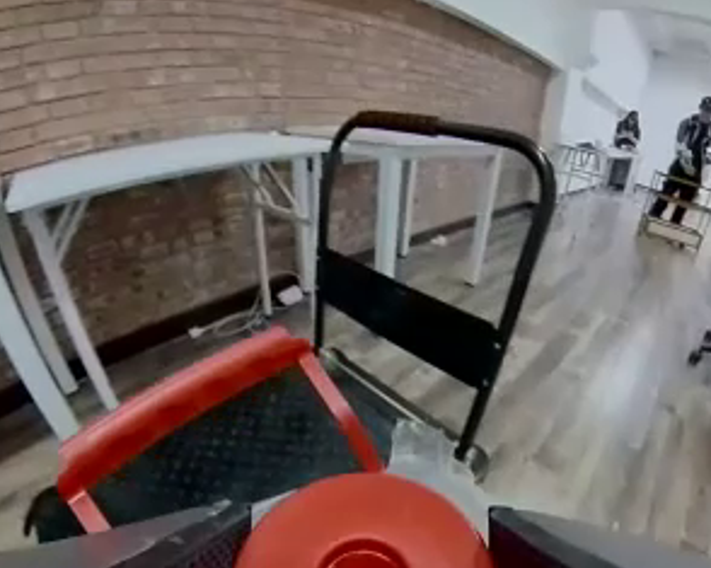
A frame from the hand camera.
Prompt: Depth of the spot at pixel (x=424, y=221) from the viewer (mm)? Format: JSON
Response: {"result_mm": 2400}

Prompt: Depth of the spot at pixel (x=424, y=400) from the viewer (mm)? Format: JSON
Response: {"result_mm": 1140}

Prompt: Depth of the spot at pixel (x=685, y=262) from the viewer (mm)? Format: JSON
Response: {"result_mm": 2635}

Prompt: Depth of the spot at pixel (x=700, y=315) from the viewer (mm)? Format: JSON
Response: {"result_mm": 1760}

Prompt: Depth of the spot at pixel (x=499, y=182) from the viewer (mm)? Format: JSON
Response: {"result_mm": 2985}

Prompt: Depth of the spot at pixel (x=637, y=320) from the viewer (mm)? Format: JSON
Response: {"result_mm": 1665}

